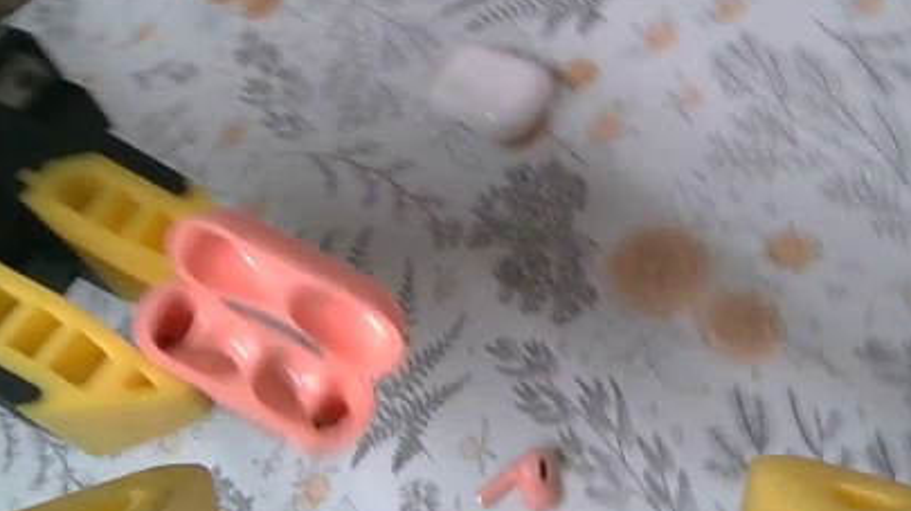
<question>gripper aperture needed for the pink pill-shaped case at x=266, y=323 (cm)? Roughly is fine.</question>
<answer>5 centimeters</answer>
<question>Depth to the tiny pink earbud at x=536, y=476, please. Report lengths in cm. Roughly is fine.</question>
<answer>32 centimeters</answer>
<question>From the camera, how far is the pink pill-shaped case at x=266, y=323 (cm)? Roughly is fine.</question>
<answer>21 centimeters</answer>
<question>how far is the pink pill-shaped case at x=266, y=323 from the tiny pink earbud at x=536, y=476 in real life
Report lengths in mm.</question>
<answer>155 millimeters</answer>
